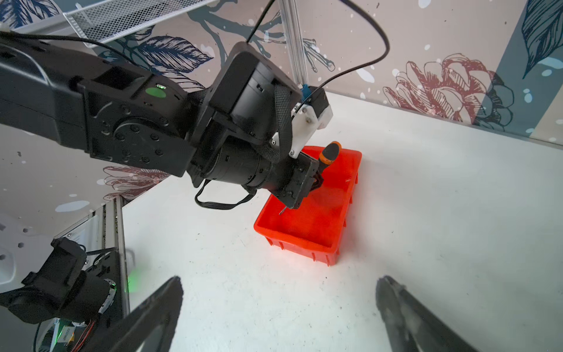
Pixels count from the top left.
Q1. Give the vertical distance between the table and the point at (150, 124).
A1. Approximately 264mm.

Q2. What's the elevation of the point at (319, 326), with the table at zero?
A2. Approximately 0mm.

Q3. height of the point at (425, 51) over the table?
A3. Approximately 111mm.

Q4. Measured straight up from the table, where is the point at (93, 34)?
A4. Approximately 328mm.

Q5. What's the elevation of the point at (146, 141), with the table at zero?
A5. Approximately 254mm.

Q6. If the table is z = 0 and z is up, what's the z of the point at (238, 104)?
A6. Approximately 249mm.

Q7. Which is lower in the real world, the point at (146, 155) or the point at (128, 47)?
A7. The point at (146, 155).

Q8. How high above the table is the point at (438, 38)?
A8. Approximately 136mm.

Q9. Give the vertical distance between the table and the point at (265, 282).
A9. Approximately 0mm.

